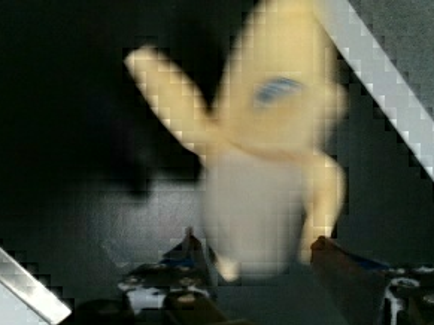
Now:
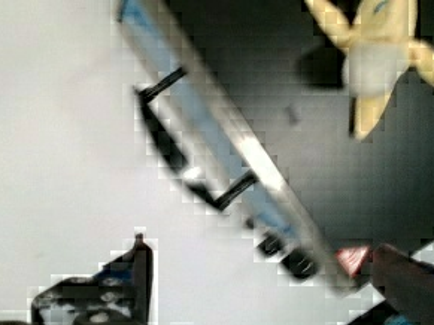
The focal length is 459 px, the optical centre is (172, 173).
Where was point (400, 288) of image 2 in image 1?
on the gripper
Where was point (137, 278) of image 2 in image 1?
on the gripper
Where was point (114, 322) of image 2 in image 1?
on the gripper
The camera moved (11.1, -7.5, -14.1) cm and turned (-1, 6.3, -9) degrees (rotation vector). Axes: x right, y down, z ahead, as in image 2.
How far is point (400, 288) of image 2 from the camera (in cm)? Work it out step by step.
In image 1: it moves with the camera, so can't triangulate
Depth by eye ~ 15.0 cm
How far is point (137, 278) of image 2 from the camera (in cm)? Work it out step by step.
In image 1: it moves with the camera, so can't triangulate
Depth by eye ~ 12.5 cm
